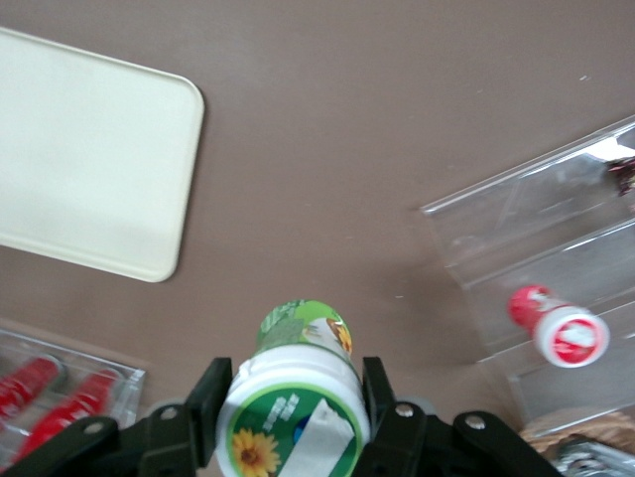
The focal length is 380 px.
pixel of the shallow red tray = Not visible
